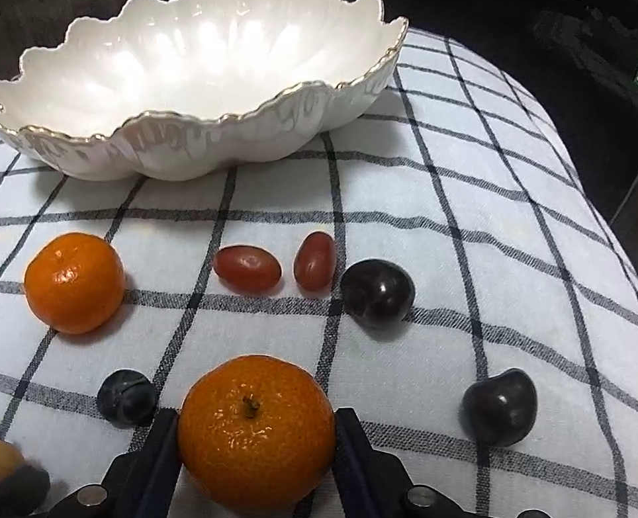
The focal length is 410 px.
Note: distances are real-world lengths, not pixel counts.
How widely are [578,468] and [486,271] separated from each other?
0.10 metres

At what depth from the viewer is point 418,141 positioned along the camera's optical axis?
0.826 ft

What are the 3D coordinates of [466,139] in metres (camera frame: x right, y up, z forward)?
(0.100, 0.081, 0.255)

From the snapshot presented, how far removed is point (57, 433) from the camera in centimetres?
12.3

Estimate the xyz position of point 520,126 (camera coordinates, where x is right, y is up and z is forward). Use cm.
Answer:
(15.6, 10.4, 27.4)

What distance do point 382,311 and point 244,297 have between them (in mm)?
59

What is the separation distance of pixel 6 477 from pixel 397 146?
258mm

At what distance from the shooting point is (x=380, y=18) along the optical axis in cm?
25.8

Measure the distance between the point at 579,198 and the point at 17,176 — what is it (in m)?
0.38

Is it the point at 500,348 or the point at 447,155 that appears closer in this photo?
the point at 500,348

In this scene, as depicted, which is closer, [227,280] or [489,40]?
[227,280]

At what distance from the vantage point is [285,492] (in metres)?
0.09

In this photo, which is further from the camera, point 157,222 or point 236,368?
point 157,222

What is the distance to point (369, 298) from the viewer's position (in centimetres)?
15.1

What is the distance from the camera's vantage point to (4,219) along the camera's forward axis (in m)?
0.20

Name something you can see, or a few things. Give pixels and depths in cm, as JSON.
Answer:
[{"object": "white scalloped bowl", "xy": [197, 51], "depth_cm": 33.1}, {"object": "checked cloth", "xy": [480, 223], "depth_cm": 20.1}]

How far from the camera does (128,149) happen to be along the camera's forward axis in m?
0.16

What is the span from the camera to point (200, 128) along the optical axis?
0.16m
